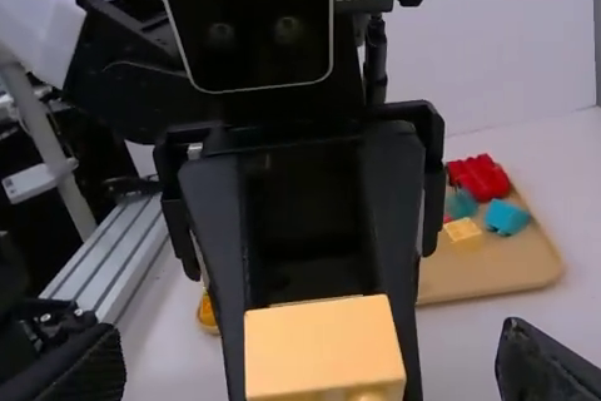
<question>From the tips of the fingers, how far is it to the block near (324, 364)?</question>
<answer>0.6 cm</answer>
